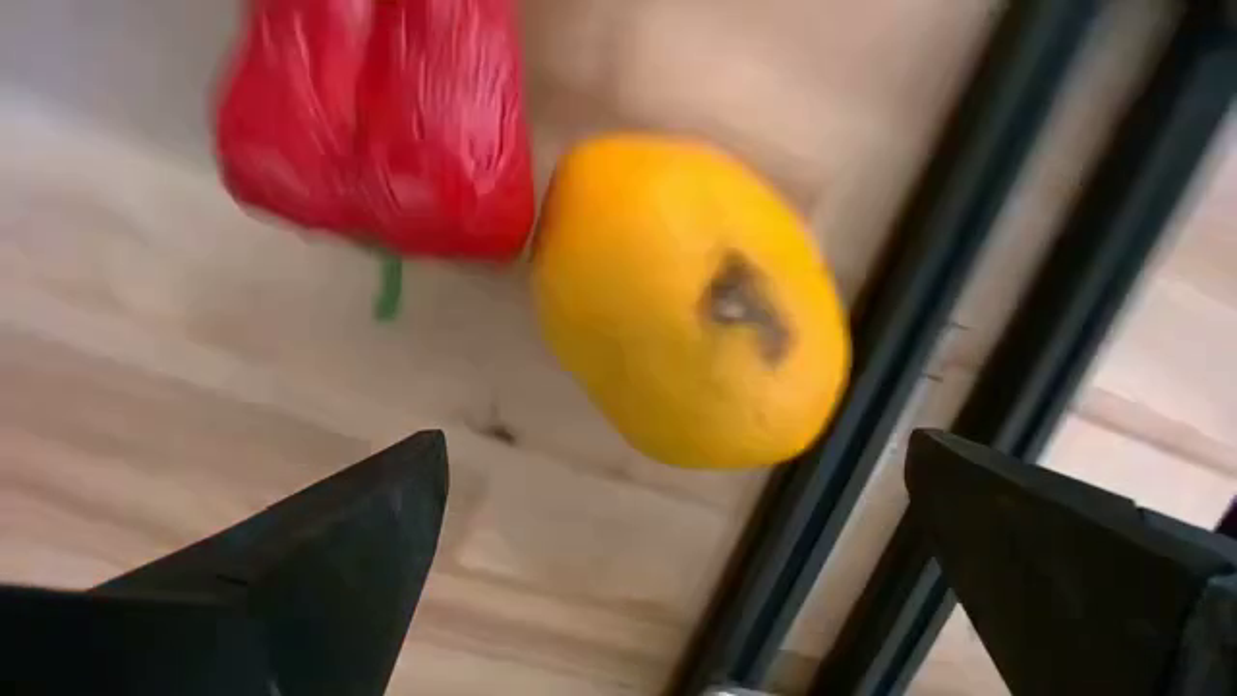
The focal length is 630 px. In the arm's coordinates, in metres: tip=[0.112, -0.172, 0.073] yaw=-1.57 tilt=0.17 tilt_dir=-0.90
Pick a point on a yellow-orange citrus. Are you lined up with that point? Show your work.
Yellow-orange citrus: at (690, 298)
Going straight down, the gripper lands at: (659, 399)
Gap right in the image ≈ 0.006 m
Gap up in the image ≈ 0.023 m
Image right, in the arm's axes = (cos(yaw), sin(yaw)) = (cos(-1.57), sin(-1.57)) = (0.001, -1.000)
Image up, in the arm's axes = (-sin(yaw), cos(yaw)) = (1.000, 0.001)
Move = gap right * image right + gap up * image up = 0.006 * (0.001, -1.000) + 0.023 * (1.000, 0.001) = (0.023, -0.006) m
Target = tip + move = (0.112, -0.172) + (0.023, -0.006) = (0.135, -0.178) m
Distance to move = sqrt(0.023^2 + (-0.006)^2) = 0.024 m
Lined up (within 0.02 m)? 0.024 >= 0.02, so no
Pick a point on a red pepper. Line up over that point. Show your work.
Red pepper: at (377, 124)
Going straight down, the gripper lands at: (659, 399)
Gap right in the image ≈ -0.053 m
Gap up in the image ≈ 0.057 m
Image right, in the arm's axes = (cos(yaw), sin(yaw)) = (cos(-1.57), sin(-1.57)) = (0.001, -1.000)
Image up, in the arm's axes = (-sin(yaw), cos(yaw)) = (1.000, 0.001)
Move = gap right * image right + gap up * image up = -0.053 * (0.001, -1.000) + 0.057 * (1.000, 0.001) = (0.057, 0.053) m
Target = tip + move = (0.112, -0.172) + (0.057, 0.053) = (0.169, -0.119) m
Distance to move = sqrt(0.057^2 + 0.053^2) = 0.078 m
Already lined up (within 0.02 m)? 0.078 >= 0.02, so no
